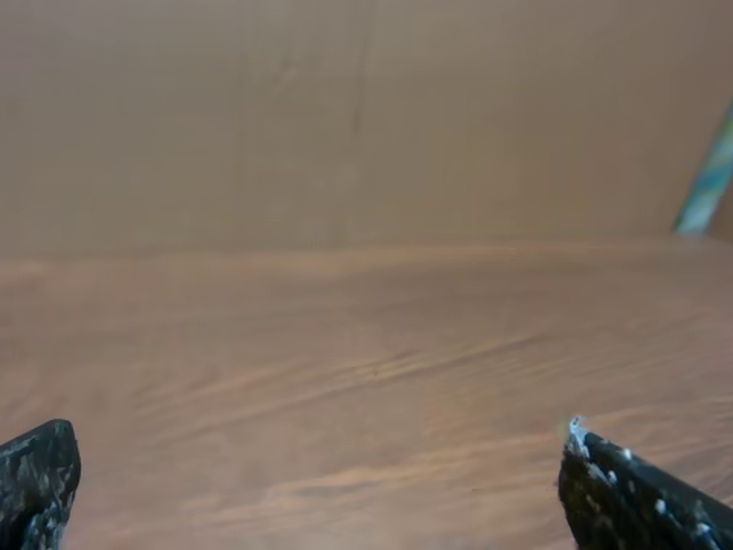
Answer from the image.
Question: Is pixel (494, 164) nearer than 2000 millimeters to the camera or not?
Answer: Yes

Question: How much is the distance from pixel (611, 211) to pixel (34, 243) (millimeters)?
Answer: Around 910 millimeters

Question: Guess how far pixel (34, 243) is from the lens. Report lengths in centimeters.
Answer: Around 53.5 centimeters

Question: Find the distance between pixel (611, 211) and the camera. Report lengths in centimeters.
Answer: Around 92.6 centimeters

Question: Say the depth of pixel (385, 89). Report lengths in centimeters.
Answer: Around 63.8 centimeters

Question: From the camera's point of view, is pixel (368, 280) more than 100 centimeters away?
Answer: No

